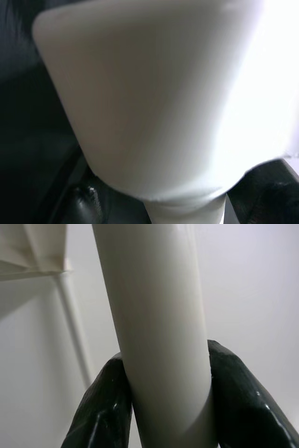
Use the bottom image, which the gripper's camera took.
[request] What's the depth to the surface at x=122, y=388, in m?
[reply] Around 0.064 m.
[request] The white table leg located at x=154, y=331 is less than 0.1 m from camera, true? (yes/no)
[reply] Yes.
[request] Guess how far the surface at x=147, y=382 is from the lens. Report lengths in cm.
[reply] Around 6.2 cm.
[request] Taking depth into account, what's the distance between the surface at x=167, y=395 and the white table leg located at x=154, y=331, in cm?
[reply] Around 2.1 cm.
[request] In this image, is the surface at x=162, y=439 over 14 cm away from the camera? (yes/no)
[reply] No.
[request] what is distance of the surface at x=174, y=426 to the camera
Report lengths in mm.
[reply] Around 63 mm.
